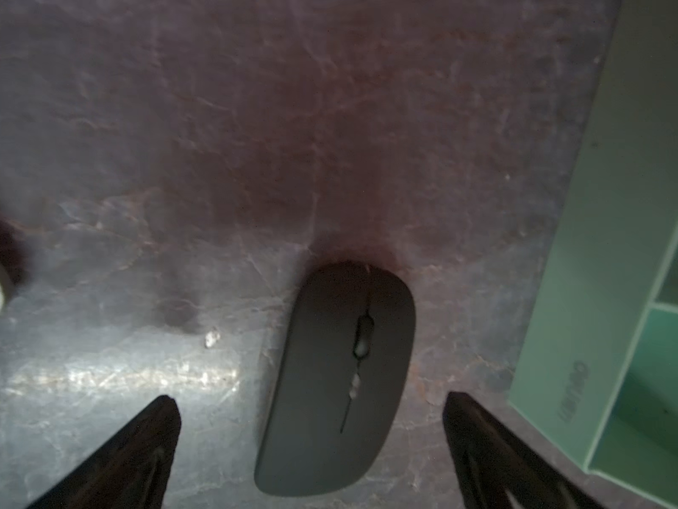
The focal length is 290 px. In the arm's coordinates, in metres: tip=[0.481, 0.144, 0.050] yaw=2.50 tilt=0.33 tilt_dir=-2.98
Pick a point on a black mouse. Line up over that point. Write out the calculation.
Black mouse: pixel (351, 331)
Spot straight below the gripper: (296, 366)
Offset right in the picture ~ 0.024 m
Offset up in the picture ~ 0.013 m
Picture right, in the arm's axes = (cos(yaw), sin(yaw)) = (cos(2.50), sin(2.50)) = (-0.801, 0.598)
Picture up, in the arm's axes = (-sin(yaw), cos(yaw)) = (-0.598, -0.801)
Move = offset right * picture right + offset up * picture up = 0.024 * (-0.801, 0.598) + 0.013 * (-0.598, -0.801) = (-0.027, 0.004) m
Target = tip + move = (0.481, 0.144) + (-0.027, 0.004) = (0.454, 0.148) m
Distance to move = sqrt((-0.027)**2 + 0.004**2) = 0.027 m
Already lined up (within 0.02 m)? 0.027 >= 0.02, so no
